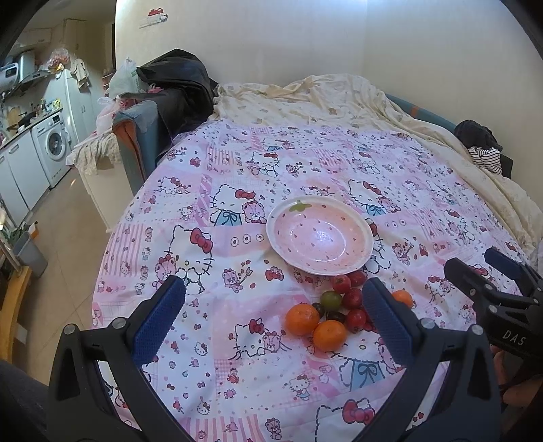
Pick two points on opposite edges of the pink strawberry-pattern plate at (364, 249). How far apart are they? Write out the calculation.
Actual span ~ 19.6 cm
Edge pixels: (268, 218), (371, 253)
Span in the image = sqrt((371 - 268)**2 + (253 - 218)**2) = 109 px
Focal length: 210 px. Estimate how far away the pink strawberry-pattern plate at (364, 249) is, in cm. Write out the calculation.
Depth = focal length * actual span / span in the image = 210 * 19.6 / 109 = 37.8 cm
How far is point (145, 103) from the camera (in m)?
0.448
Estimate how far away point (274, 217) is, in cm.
38.9
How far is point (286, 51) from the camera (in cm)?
121.0
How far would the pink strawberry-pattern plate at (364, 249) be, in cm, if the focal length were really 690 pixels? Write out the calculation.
Depth = focal length * actual span / span in the image = 690 * 19.6 / 109 = 124.1 cm
